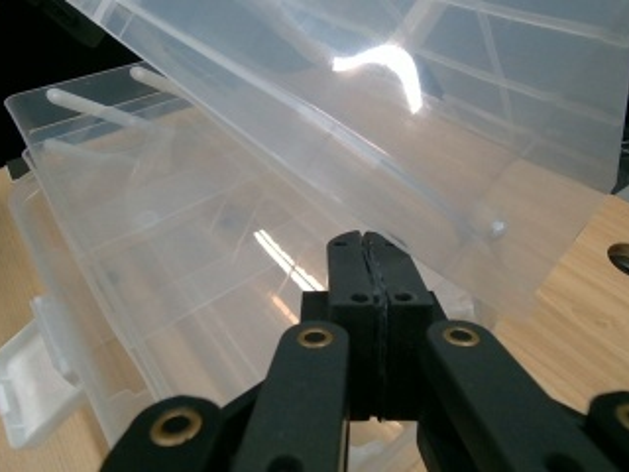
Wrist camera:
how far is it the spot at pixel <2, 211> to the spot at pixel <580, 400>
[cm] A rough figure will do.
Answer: 57cm or so.
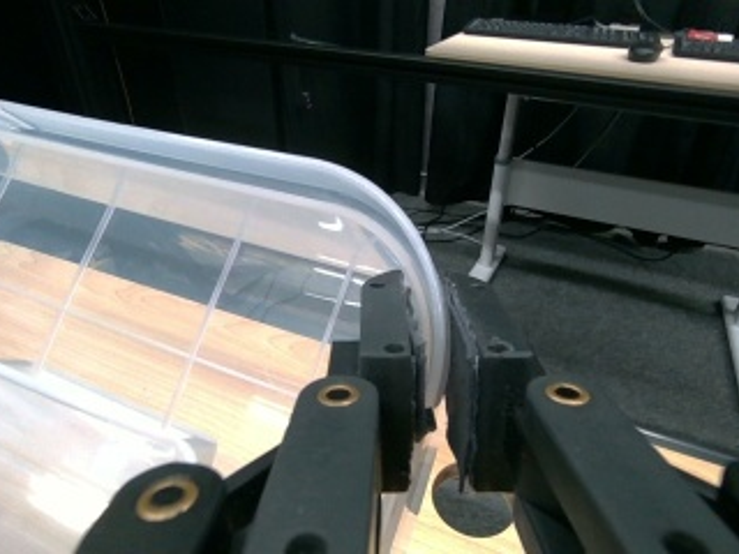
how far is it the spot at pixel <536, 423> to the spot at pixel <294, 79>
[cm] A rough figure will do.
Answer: 150cm or so.
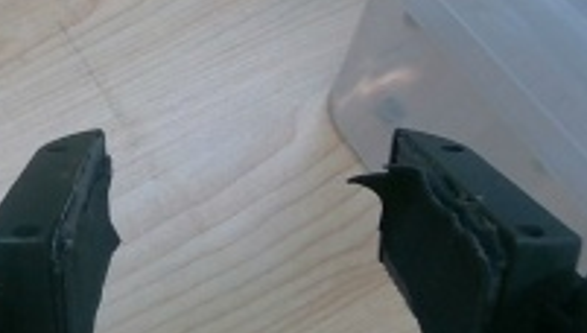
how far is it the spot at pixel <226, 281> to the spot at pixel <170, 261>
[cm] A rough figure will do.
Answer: 2cm or so.
